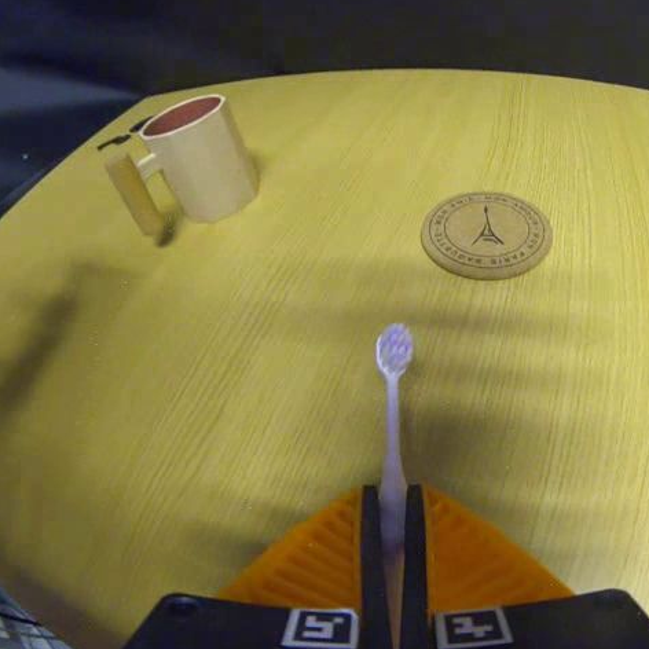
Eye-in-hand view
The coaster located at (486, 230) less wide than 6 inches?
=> Yes
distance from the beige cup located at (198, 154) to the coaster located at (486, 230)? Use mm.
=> 222 millimetres
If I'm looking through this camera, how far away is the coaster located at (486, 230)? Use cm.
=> 29.9 centimetres
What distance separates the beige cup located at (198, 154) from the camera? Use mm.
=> 302 millimetres
